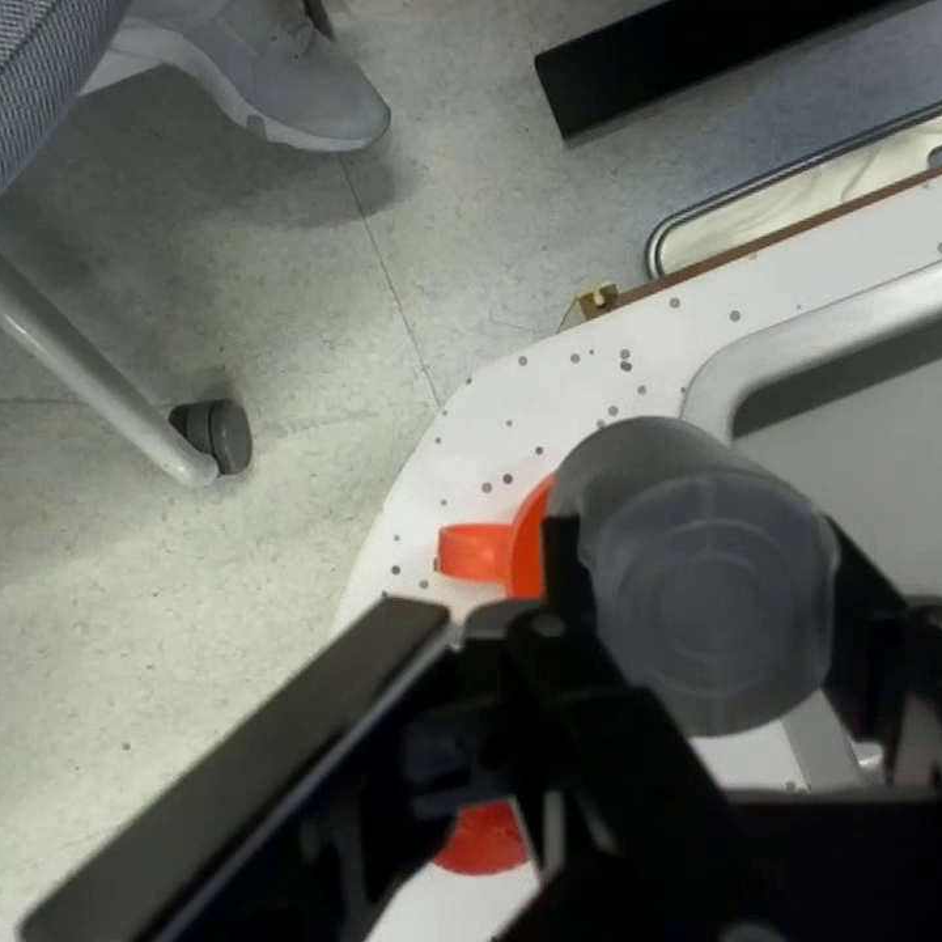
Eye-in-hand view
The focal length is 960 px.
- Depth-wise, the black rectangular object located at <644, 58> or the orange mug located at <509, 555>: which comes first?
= orange mug
